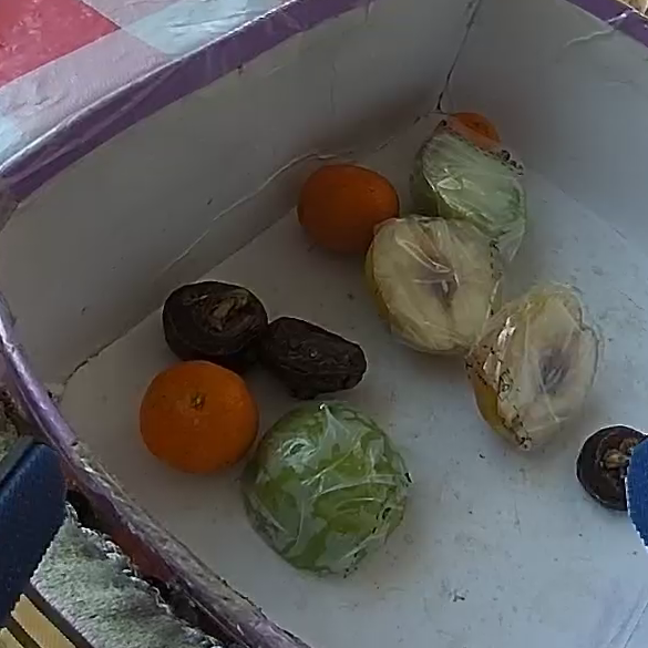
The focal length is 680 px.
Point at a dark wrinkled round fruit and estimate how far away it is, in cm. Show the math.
Position in the image: (217, 322)
Endpoints: (162, 312), (263, 333)
Size in pixels = sqrt((263 - 162)^2 + (333 - 312)^2) = 103 px
Real size: about 4.0 cm
Depth = focal length * real size / size in pixels = 680 * 4.0 / 103 = 26.4 cm
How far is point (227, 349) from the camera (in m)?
0.253
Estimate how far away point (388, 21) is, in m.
0.298
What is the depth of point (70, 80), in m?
0.195
